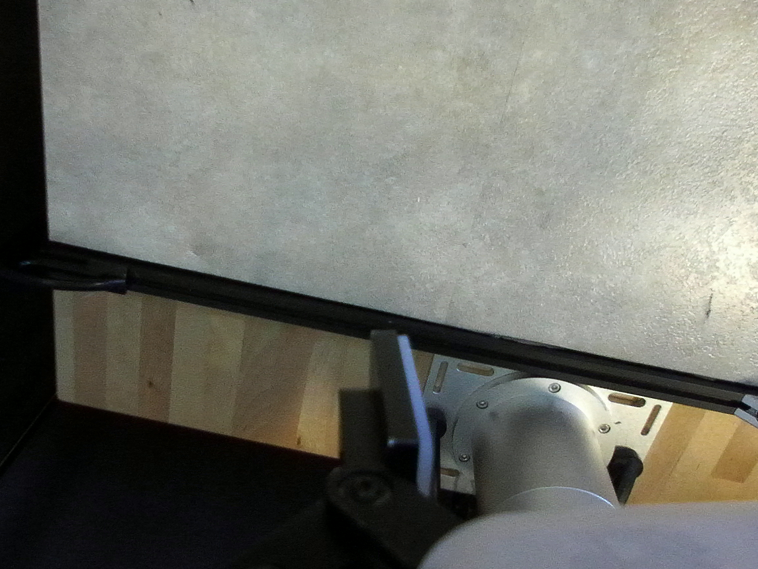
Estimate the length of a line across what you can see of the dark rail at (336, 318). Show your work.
Physical size ≈ 55.1 cm
Edge pixels: (7, 256), (741, 395)
Apparent size = √((741 - 7)² + (395 - 256)²) = 747 px
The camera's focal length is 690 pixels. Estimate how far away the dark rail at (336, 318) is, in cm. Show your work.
Depth = focal length × physical size / apparent size = 690 × 55.1 / 747 = 50.9 cm
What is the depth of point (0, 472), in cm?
89.7
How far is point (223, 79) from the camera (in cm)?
45.3
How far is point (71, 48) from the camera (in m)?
0.46
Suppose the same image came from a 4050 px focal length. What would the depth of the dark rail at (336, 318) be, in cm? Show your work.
Depth = focal length × physical size / apparent size = 4050 × 55.1 / 747 = 298.7 cm
